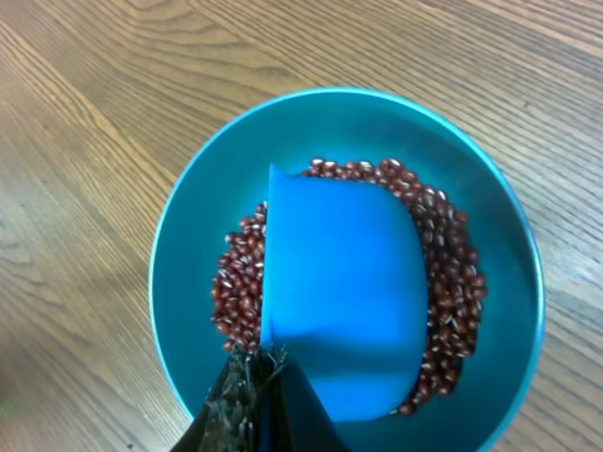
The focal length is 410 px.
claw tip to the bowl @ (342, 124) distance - 13cm
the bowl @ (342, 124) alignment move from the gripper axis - Right by 3cm and up by 3cm
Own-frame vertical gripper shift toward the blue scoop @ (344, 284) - Up
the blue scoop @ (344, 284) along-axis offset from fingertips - 2cm
